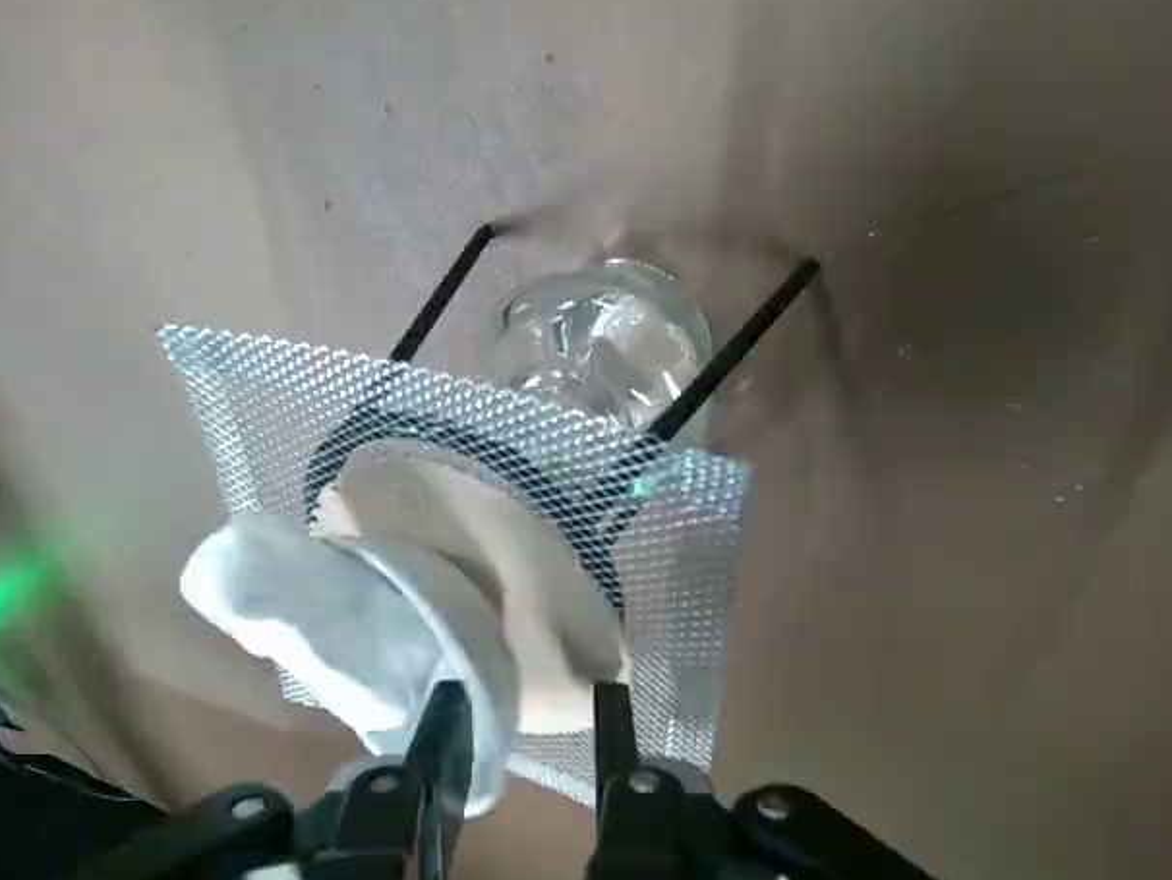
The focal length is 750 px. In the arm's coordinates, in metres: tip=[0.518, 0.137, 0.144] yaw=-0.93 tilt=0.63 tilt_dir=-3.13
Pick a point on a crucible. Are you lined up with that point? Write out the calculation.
Crucible: at (323, 608)
Going straight down, the gripper lands at: (553, 682)
Offset right in the picture: about -0.040 m
Offset up in the picture: about 0.025 m
Picture right, in the arm's axes = (cos(yaw), sin(yaw)) = (cos(-0.93), sin(-0.93)) = (0.598, -0.802)
Picture up, in the arm's axes = (-sin(yaw), cos(yaw)) = (0.802, 0.598)
Move = offset right * picture right + offset up * picture up = -0.040 * (0.598, -0.802) + 0.025 * (0.802, 0.598) = (-0.004, 0.047) m
New position = tip + move = (0.518, 0.137) + (-0.004, 0.047) = (0.514, 0.184) m
Distance to move = sqrt((-0.004)^2 + 0.047^2) = 0.047 m
Lined up (within 0.02 m)? 0.047 >= 0.02, so no
